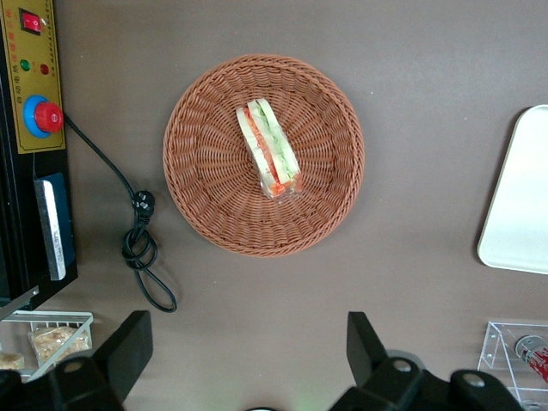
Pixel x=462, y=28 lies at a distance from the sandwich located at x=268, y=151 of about 33.5 centimetres.
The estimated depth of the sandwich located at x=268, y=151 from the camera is 44.2 centimetres.
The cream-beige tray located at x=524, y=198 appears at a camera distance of 53.0 centimetres.
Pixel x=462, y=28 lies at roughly 47.9 centimetres from the camera.
